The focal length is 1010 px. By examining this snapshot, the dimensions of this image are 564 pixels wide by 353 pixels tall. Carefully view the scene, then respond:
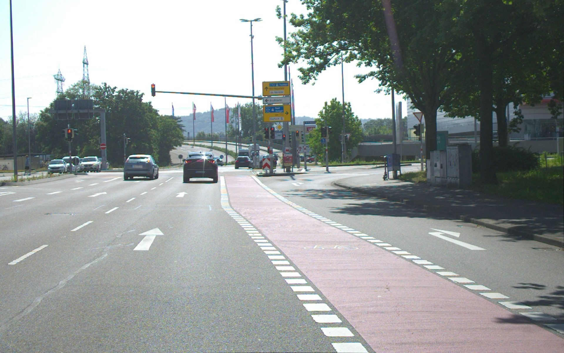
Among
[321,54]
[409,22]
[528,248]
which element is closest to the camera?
[528,248]

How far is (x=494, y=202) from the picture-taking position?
28484 millimetres

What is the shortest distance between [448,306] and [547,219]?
12517 mm

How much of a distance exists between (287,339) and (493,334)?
178cm

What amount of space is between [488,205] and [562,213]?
3697 millimetres

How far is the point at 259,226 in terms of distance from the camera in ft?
68.8

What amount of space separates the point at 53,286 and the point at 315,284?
3037mm

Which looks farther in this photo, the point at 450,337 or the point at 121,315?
the point at 121,315

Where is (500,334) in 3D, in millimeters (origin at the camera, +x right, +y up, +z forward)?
(1889, -1371, 8608)

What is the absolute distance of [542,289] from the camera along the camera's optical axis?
38.3 ft

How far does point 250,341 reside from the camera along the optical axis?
27.1 ft

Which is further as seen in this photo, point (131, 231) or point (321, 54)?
point (321, 54)

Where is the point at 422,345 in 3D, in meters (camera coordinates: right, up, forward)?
(1.15, -1.38, 8.10)

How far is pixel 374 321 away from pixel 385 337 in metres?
0.94

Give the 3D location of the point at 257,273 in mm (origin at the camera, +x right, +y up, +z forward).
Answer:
(-289, -1281, 12903)

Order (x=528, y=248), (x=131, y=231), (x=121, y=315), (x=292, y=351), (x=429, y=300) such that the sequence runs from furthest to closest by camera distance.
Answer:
1. (x=131, y=231)
2. (x=528, y=248)
3. (x=429, y=300)
4. (x=121, y=315)
5. (x=292, y=351)

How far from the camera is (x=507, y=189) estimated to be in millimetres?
33182

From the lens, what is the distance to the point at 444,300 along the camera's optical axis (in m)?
10.7

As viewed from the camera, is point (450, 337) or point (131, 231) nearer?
point (450, 337)

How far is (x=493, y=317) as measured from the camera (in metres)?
9.68

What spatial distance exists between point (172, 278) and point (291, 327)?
3823 millimetres

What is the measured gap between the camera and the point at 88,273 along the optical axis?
12.9m

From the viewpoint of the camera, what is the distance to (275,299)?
10646 millimetres
